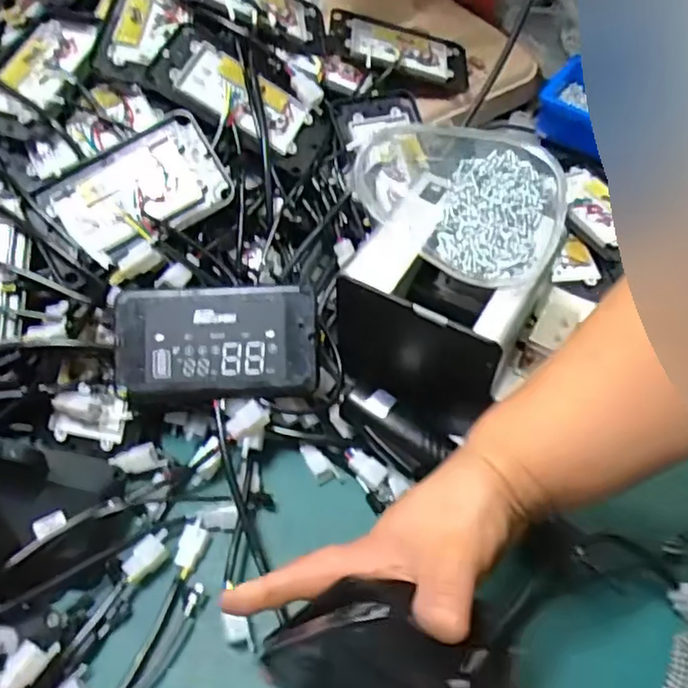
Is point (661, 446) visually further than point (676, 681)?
No

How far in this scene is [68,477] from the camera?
46.5cm

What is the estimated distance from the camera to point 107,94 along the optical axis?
56.2 cm

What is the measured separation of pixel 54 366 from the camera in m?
0.521

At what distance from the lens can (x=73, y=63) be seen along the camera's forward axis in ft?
1.904

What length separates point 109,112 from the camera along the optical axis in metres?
0.556

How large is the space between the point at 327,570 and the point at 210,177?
1.119 feet

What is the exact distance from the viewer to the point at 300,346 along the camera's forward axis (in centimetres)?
49.5

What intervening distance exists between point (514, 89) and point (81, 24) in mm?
468

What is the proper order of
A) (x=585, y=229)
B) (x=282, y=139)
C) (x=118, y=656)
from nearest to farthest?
(x=118, y=656)
(x=282, y=139)
(x=585, y=229)

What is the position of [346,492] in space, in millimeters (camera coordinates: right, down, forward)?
(2, 116, 509)

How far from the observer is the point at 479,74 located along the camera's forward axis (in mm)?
740

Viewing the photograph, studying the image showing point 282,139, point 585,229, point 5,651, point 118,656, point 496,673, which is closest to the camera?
point 496,673

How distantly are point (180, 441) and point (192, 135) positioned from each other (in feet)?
0.834

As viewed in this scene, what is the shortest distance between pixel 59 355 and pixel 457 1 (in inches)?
26.87

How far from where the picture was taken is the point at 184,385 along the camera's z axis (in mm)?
490

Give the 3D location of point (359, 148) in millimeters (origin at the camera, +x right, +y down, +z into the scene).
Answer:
(15, -181, 598)

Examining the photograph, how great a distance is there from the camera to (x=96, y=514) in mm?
460

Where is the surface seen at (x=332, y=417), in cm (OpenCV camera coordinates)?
(-0.9, 5.9, 52.3)

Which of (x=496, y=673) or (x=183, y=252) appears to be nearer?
(x=496, y=673)

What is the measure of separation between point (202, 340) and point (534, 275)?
24.8 cm

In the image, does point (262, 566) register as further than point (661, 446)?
Yes

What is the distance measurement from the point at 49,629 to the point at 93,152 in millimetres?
371
